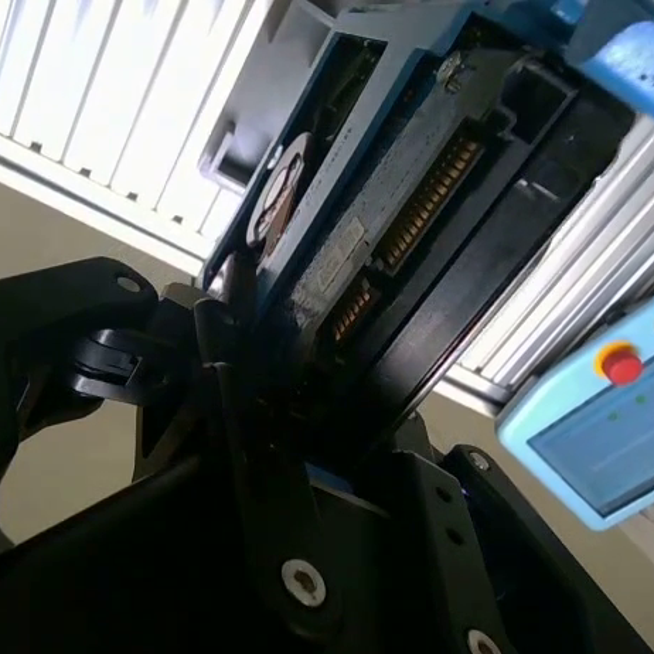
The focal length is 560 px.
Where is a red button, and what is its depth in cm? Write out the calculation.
Pixel: (622, 364)
Edges: (606, 374), (638, 359)
Apparent span = √((638 - 606)² + (374 - 359)²) = 35 px
Real span ≈ 2.9 cm
Depth = focal length × real span / apparent span = 560 × 2.9 / 35 = 46.4 cm
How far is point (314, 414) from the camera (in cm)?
11.4
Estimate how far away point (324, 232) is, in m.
0.128
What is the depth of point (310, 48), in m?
0.389
